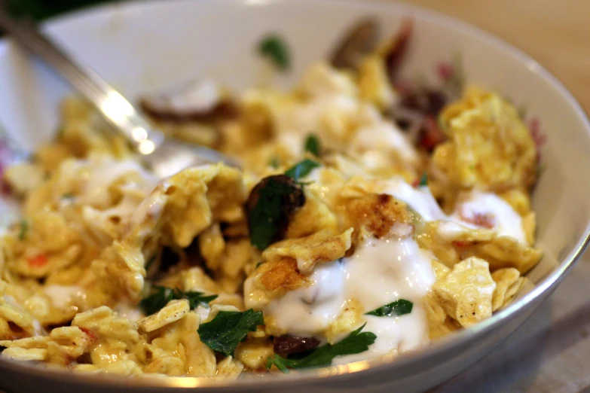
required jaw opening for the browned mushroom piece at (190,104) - 1.3 centimeters.
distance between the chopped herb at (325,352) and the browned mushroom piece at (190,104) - 12.1 centimeters.
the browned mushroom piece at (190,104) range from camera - 27.4 centimeters.
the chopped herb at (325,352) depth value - 17.9 centimeters.
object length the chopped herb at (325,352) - 2.4 centimeters.
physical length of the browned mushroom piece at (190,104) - 3.1 centimeters.
